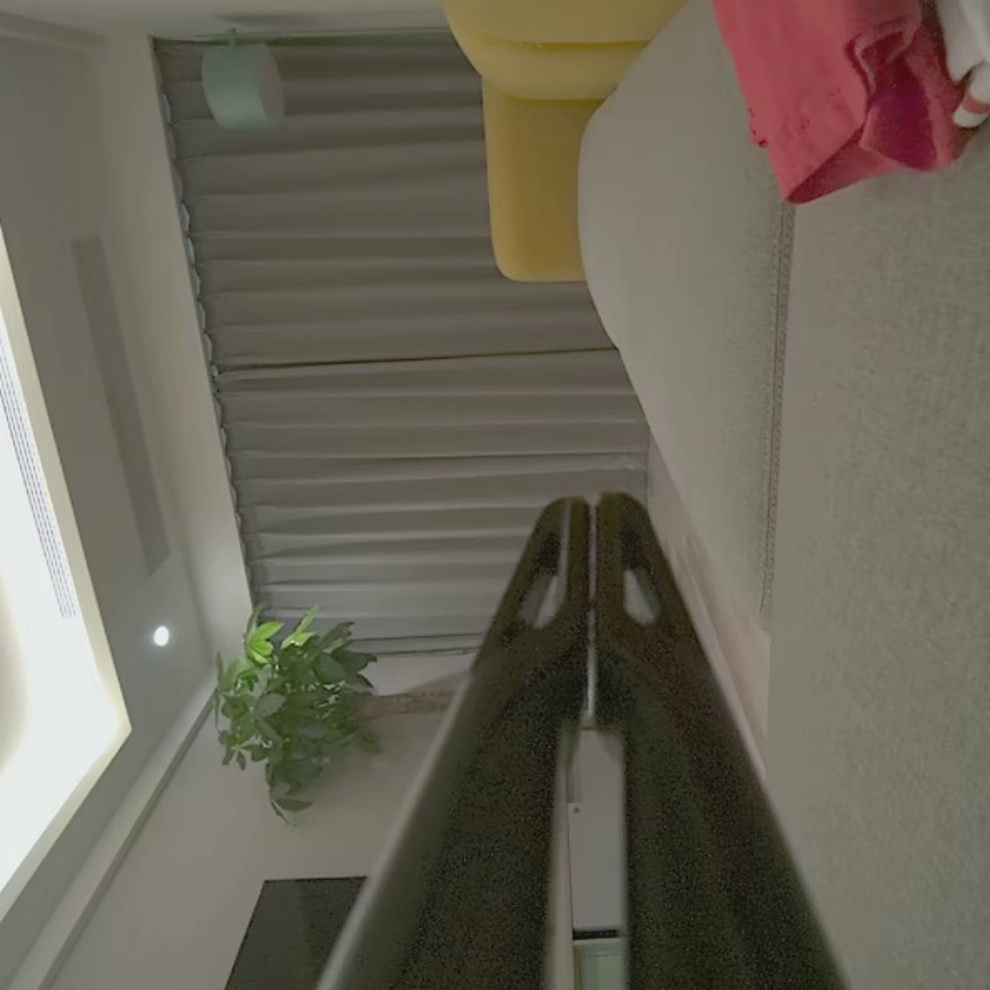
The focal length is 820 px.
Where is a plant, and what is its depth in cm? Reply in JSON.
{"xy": [289, 695], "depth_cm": 339.6}
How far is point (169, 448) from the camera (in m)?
3.831
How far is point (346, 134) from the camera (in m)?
3.454
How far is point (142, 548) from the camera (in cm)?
371.1
